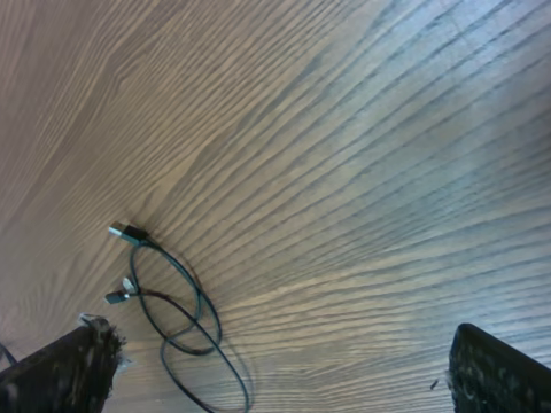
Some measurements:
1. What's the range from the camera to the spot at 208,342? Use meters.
0.361
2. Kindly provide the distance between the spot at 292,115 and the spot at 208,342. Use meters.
0.241
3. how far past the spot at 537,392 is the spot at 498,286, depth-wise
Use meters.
0.136
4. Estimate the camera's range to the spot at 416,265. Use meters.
0.221
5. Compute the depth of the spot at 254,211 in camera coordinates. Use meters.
0.273
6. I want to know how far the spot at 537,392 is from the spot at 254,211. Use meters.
0.220
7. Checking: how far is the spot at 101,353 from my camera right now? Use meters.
0.087
